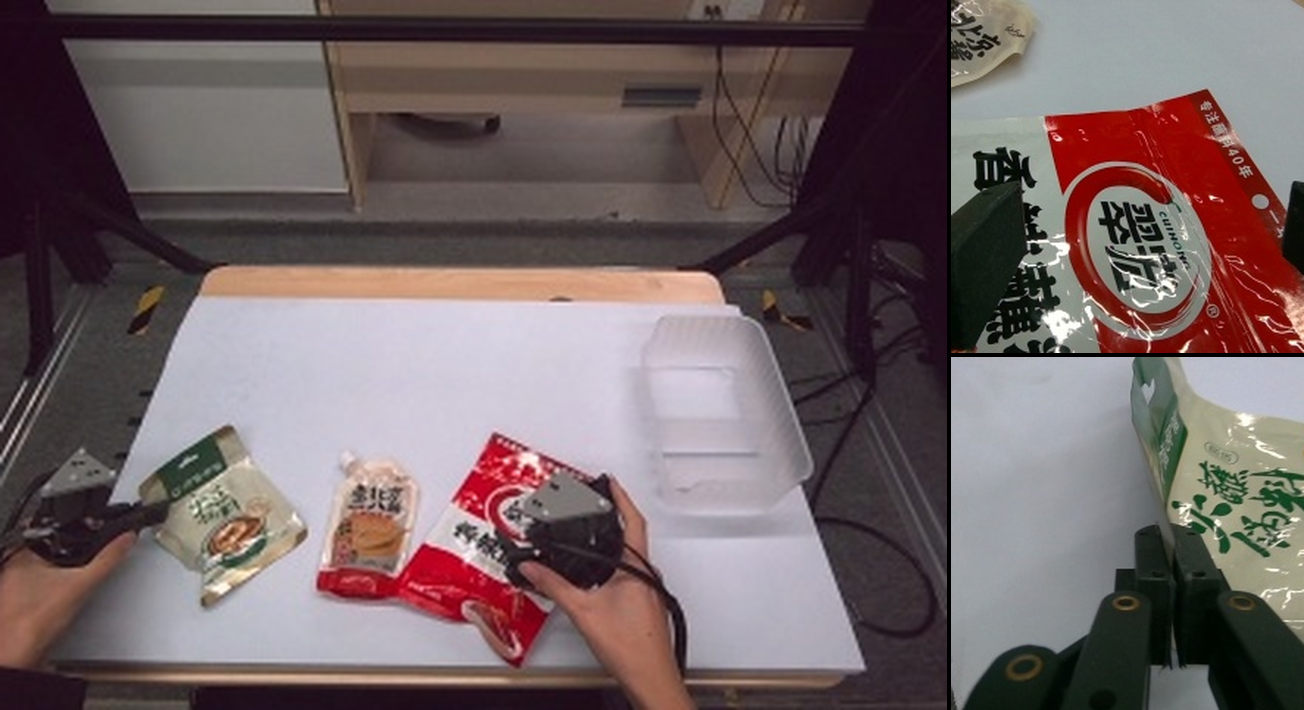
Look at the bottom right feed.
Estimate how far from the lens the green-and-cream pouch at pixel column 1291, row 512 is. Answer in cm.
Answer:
14.3 centimeters
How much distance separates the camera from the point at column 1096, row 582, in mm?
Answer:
126 millimeters
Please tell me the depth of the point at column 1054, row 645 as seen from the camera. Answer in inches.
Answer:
4.5 inches
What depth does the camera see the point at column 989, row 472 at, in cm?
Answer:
14.9 centimeters
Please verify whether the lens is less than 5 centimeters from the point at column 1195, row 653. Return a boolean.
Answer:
False
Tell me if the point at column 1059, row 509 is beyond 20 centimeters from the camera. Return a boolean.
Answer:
False
